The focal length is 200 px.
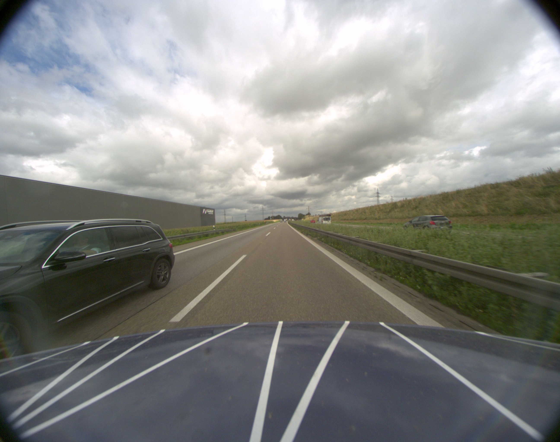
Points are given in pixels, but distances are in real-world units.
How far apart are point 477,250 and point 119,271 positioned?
282 inches

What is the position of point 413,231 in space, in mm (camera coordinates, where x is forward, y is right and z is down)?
(7856, 5278, 338)

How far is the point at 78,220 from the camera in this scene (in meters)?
54.4

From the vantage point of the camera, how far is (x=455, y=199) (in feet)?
97.8

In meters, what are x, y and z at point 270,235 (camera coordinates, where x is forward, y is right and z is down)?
(22.14, -1.17, 1.37)

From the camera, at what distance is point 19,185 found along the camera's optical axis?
140 feet

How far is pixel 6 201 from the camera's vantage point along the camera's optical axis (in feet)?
132

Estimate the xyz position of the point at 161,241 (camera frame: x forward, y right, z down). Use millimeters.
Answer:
(5126, -3121, 473)

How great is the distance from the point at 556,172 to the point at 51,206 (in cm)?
8814

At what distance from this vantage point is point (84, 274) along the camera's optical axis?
2.91 m

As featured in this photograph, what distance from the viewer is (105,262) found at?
3.40 meters

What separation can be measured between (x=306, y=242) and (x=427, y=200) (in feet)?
112

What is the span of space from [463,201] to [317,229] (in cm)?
2450

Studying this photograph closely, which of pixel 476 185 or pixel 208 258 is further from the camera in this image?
pixel 476 185

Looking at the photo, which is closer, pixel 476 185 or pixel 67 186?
pixel 476 185

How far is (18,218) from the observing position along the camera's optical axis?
42.0 m

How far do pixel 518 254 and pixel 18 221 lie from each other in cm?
7166

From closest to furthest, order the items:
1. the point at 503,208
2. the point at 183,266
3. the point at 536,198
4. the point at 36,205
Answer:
the point at 183,266, the point at 536,198, the point at 503,208, the point at 36,205

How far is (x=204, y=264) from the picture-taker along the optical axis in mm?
8009

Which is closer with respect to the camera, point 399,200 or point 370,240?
point 370,240

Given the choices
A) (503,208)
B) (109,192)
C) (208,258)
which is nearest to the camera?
(208,258)

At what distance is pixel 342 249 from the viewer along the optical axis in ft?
30.7

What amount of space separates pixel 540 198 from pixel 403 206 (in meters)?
23.4
